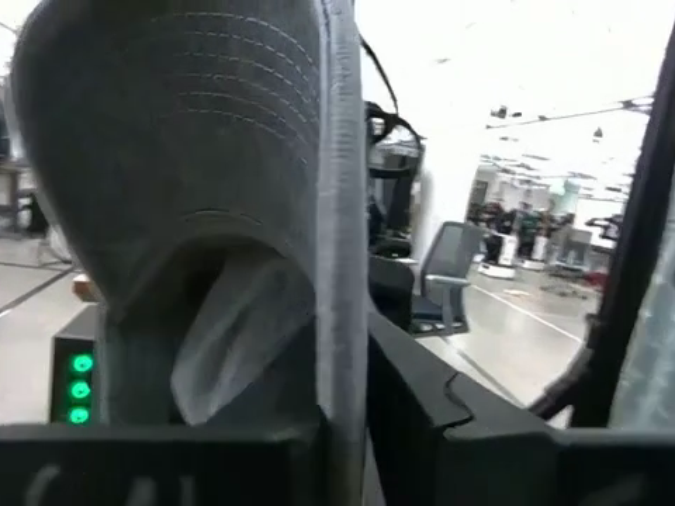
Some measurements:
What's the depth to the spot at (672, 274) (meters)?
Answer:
2.31
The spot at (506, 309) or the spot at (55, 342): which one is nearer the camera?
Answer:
spot at (55, 342)
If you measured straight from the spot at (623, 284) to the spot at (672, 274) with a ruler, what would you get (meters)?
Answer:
2.18
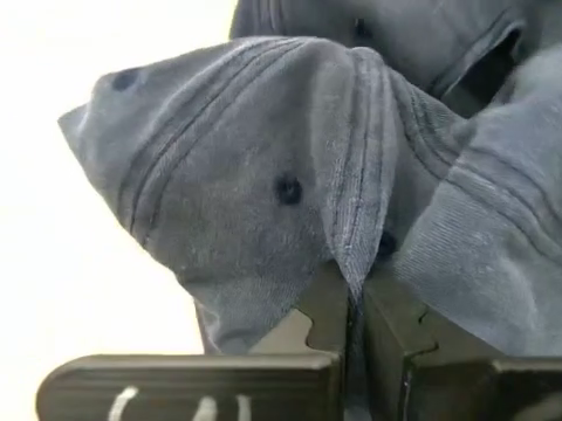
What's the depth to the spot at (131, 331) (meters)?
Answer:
0.19
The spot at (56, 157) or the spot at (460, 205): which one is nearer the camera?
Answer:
spot at (460, 205)
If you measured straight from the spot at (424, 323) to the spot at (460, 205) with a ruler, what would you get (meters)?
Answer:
0.04
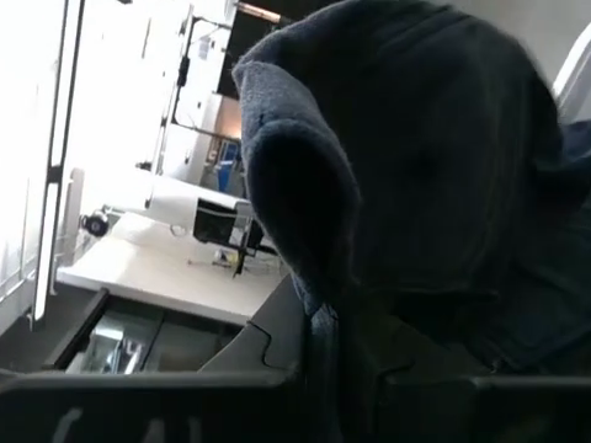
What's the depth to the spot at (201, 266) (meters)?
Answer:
5.35
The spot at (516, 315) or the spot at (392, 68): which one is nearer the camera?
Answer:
spot at (392, 68)
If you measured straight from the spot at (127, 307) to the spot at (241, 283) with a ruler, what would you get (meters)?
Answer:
1.49
